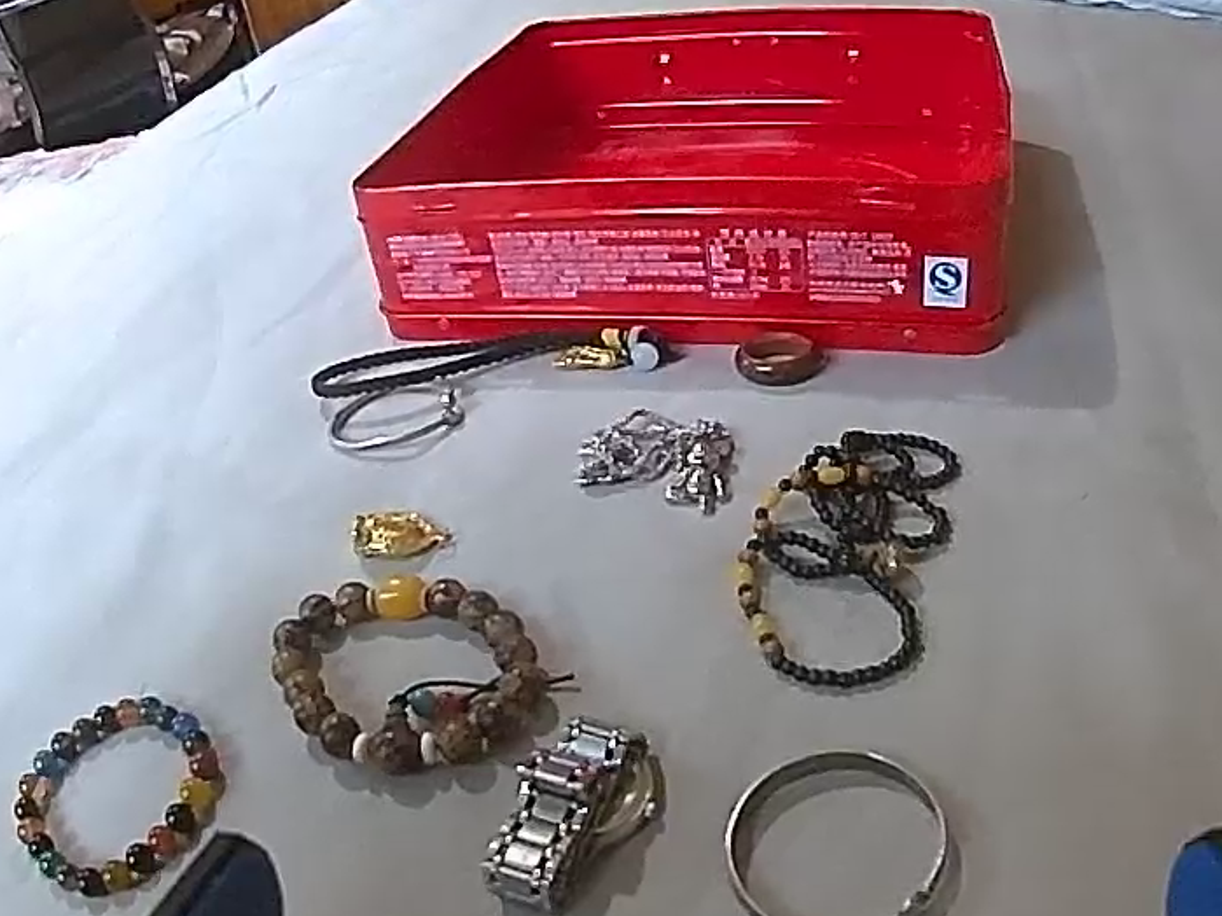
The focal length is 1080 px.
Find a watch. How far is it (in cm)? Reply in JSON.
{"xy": [576, 815], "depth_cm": 22.9}
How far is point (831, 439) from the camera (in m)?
0.342
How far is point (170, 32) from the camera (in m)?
2.168
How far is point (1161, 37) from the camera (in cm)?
68.3
